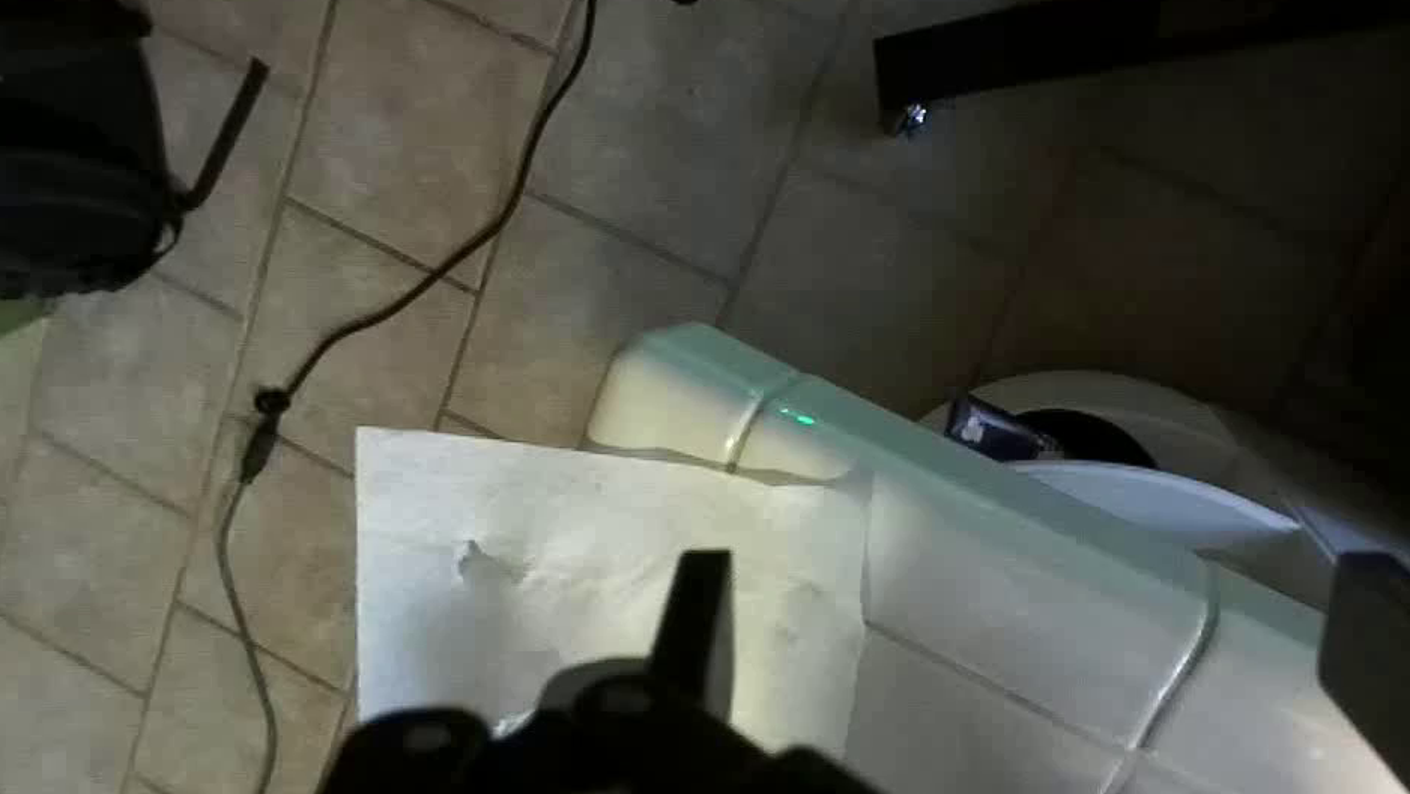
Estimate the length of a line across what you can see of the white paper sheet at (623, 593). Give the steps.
Actual size ≈ 17.7 cm
Opposite edges: (358, 572), (860, 612)
Apparent size = sqrt((860 - 358)^2 + (612 - 572)^2) = 504 px
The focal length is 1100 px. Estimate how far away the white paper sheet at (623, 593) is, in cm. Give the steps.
Depth = focal length * actual size / apparent size = 1100 * 17.7 / 504 = 38.6 cm
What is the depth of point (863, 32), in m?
1.276
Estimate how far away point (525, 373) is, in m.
1.474
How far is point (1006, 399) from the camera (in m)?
1.196
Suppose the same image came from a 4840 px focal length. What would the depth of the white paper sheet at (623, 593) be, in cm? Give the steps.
Depth = focal length * actual size / apparent size = 4840 * 17.7 / 504 = 170.0 cm
